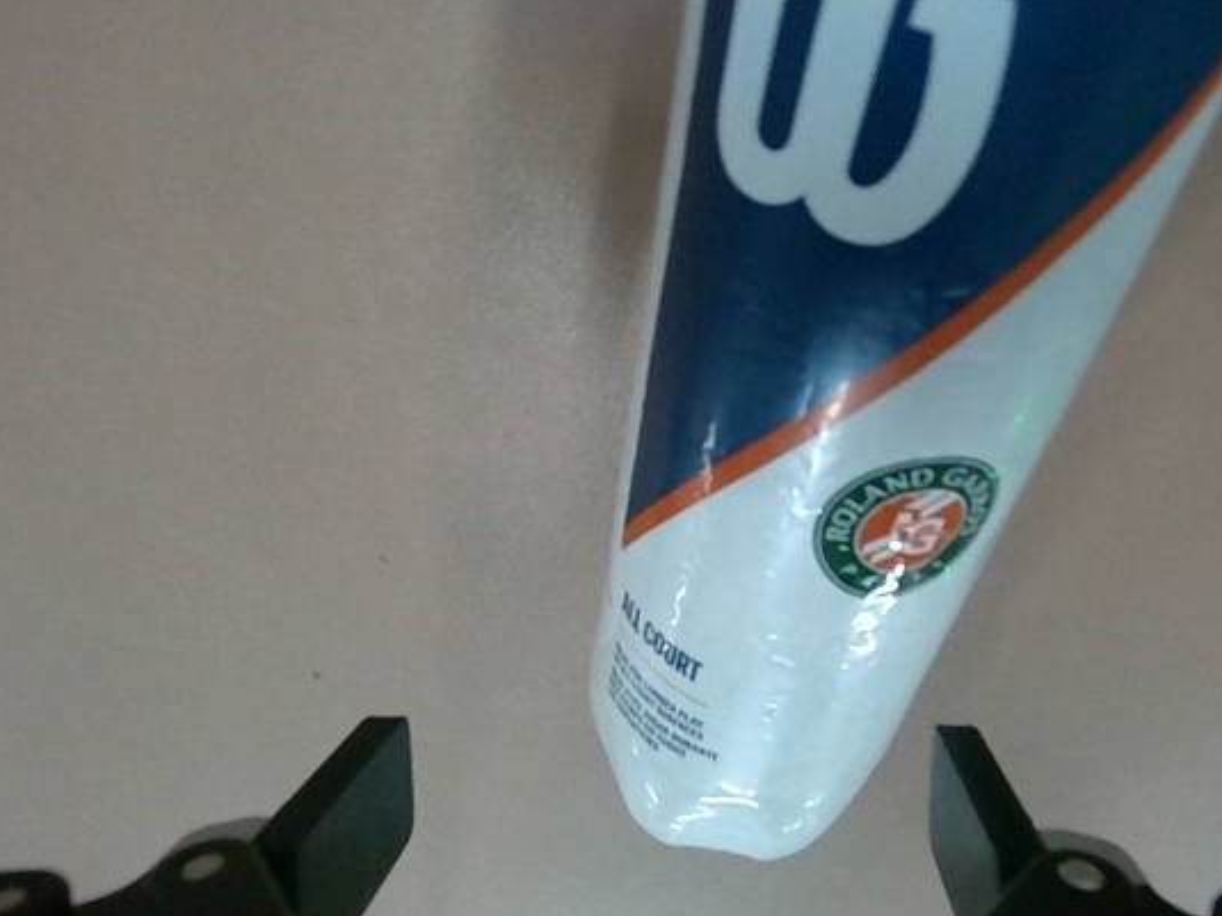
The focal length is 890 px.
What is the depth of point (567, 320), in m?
0.202
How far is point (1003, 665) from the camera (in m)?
0.263
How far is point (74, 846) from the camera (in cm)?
39.8
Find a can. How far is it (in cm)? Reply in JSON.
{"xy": [905, 341], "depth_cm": 11.4}
